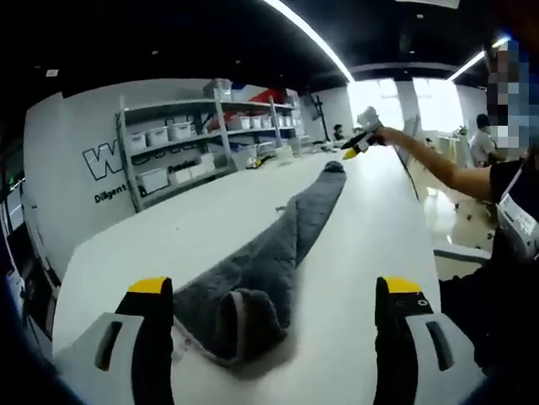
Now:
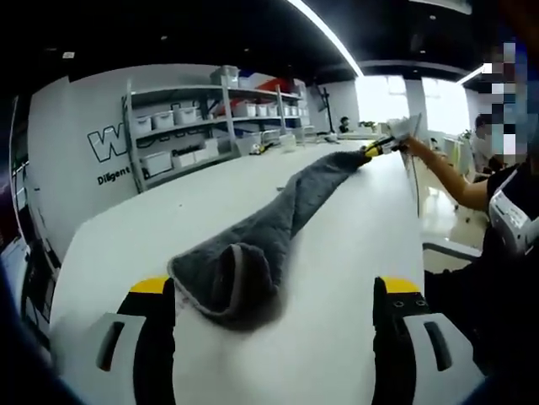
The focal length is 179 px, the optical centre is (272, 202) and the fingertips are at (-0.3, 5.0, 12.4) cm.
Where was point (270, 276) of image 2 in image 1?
[278, 320]
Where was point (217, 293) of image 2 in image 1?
[221, 339]
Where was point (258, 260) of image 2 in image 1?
[263, 305]
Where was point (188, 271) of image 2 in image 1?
[187, 308]
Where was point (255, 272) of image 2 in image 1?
[260, 318]
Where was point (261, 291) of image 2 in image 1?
[268, 337]
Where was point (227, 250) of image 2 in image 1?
[227, 297]
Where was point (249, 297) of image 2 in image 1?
[255, 345]
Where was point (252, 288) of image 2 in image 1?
[258, 337]
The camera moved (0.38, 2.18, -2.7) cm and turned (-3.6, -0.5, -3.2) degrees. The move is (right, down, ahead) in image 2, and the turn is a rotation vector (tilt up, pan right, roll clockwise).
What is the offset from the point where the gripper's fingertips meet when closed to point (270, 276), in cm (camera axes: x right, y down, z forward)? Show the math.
Match in image 1: (278, 320)
Lens distortion: too large to triangulate
Estimated depth ≈ 16.9 cm
Right of the camera ≈ -0.2 cm
Down from the camera ≈ 7.4 cm
From the fingertips = (right, down, depth) - fingertips = (-0.2, 7.4, 16.9) - (-0.3, 5.0, 12.4) = (0.1, 2.4, 4.5) cm
Would closing now pinch that exact spot? no
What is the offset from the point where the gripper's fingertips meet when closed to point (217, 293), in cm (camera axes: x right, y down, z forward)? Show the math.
Match in image 1: (221, 339)
Lens distortion: too large to triangulate
Estimated depth ≈ 16.0 cm
Right of the camera ≈ -5.7 cm
Down from the camera ≈ 9.3 cm
From the fingertips = (right, down, depth) - fingertips = (-5.7, 9.3, 16.0) - (-0.3, 5.0, 12.4) = (-5.4, 4.3, 3.6) cm
Would closing now pinch that exact spot? no
